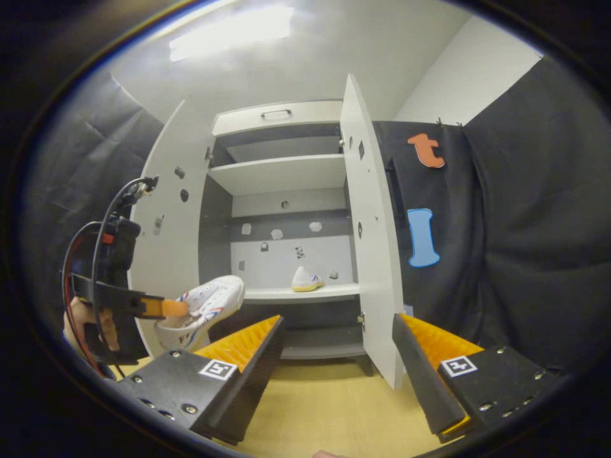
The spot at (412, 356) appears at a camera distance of 8.4 cm.
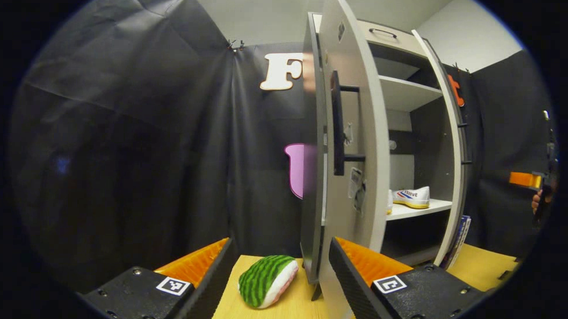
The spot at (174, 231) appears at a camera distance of 51.8 cm.
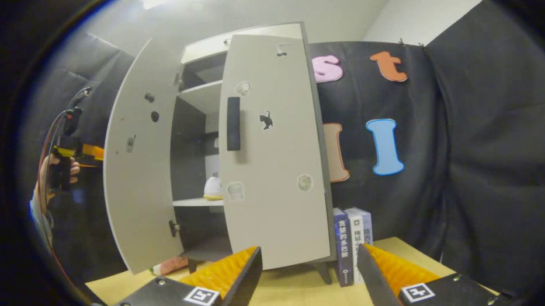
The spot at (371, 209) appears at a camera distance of 77.9 cm.
